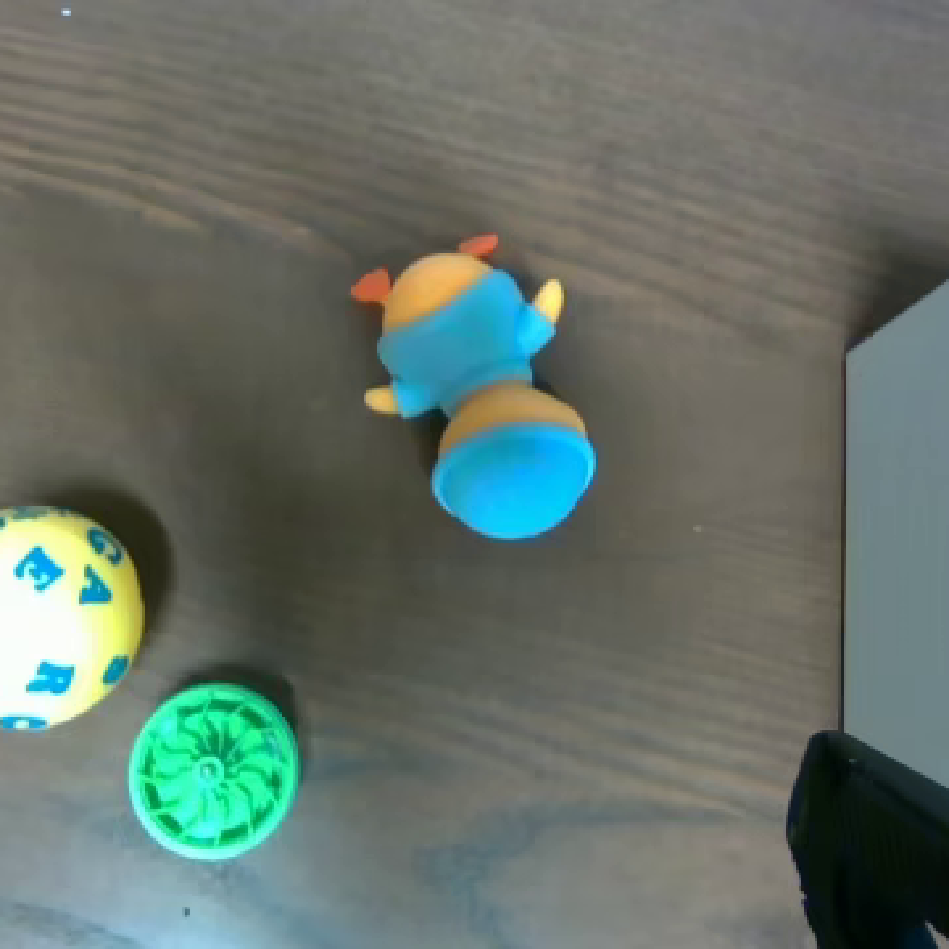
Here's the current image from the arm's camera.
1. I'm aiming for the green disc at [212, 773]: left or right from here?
I'm going with left.
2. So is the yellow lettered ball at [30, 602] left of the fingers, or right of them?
Pretty sure it's left.
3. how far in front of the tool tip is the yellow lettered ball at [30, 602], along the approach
Around 12.5 cm forward.
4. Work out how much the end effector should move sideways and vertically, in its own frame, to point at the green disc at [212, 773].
The sideways and vertical offset from the gripper's axis to the green disc at [212, 773] is 4.8 cm left and 12.2 cm down.
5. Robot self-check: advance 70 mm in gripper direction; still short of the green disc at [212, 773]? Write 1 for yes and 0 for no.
1
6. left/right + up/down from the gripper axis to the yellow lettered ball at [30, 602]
It's 9.4 cm left and 6.2 cm down in the gripper's frame.
